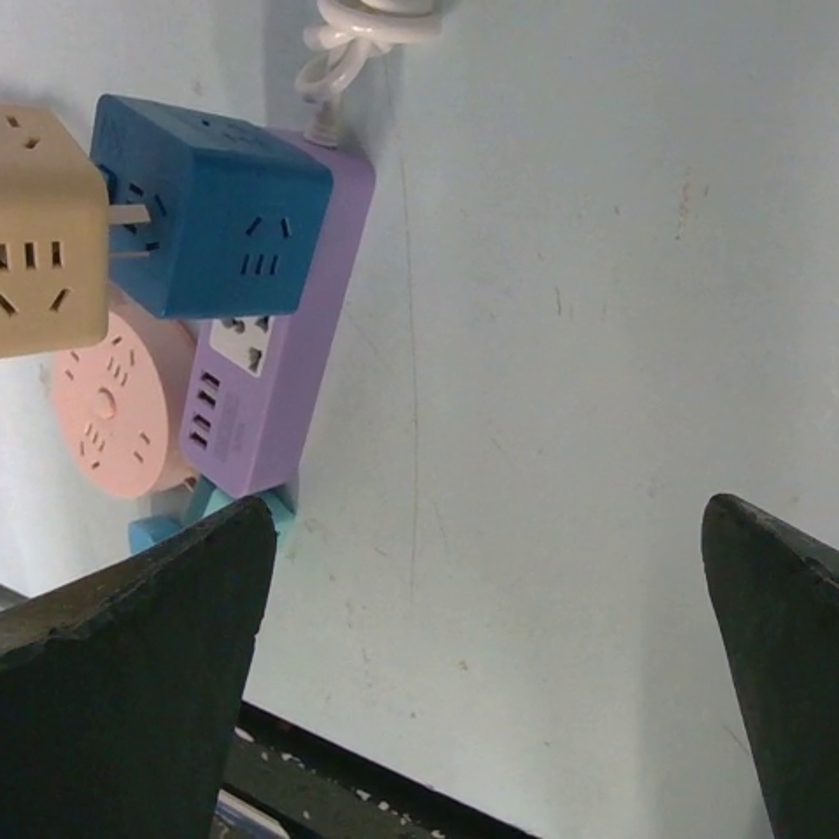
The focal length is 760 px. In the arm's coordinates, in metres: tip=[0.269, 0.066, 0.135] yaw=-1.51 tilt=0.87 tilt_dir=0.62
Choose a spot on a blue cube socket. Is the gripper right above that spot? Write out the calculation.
Blue cube socket: at (232, 190)
Where the gripper would land: (694, 411)
Offset right in the image ≈ -0.133 m
Offset up in the image ≈ 0.075 m
Image right, in the arm's axes = (cos(yaw), sin(yaw)) = (cos(-1.51), sin(-1.51)) = (0.061, -0.998)
Image up, in the arm's axes = (-sin(yaw), cos(yaw)) = (0.998, 0.061)
Move = offset right · image right + offset up · image up = -0.133 · (0.061, -0.998) + 0.075 · (0.998, 0.061) = (0.067, 0.137) m
New position = tip + move = (0.269, 0.066) + (0.067, 0.137) = (0.336, 0.203) m
Length of the move = √(0.067² + 0.137²) = 0.153 m
Lined up (within 0.02 m)? 0.153 ≥ 0.02, so no
